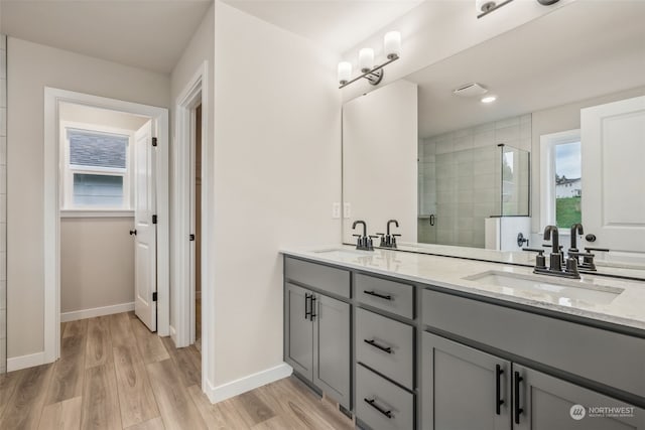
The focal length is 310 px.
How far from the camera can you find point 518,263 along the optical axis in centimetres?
150

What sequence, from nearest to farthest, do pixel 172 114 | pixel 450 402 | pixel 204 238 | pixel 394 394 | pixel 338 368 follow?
pixel 450 402 → pixel 394 394 → pixel 338 368 → pixel 204 238 → pixel 172 114

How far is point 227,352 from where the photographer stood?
75.4 inches

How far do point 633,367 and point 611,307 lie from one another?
0.49ft

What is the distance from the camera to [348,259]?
5.69 ft

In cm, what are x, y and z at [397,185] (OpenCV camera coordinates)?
(51, -20, 209)

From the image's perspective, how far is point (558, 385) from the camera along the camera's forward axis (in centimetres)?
89

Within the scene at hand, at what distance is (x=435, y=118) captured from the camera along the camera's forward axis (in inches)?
73.3

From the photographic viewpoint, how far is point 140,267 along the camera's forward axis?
124 inches

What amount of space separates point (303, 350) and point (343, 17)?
85.8 inches

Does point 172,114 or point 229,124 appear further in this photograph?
point 172,114

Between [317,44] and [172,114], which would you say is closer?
[317,44]

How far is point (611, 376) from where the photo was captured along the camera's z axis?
2.63 feet

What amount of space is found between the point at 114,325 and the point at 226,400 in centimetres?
191

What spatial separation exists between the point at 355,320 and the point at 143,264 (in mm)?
2434

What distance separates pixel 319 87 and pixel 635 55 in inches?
68.7

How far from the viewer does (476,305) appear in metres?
1.08

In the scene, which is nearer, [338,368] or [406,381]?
[406,381]

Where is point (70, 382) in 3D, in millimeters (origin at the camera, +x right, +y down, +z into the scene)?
(-1715, 1137, 2100)

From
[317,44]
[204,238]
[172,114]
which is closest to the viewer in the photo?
[204,238]

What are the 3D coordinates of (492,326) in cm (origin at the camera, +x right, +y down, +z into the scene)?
(57, 38, 104)

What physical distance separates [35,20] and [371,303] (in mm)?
2848

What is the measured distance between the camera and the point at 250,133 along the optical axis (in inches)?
79.0
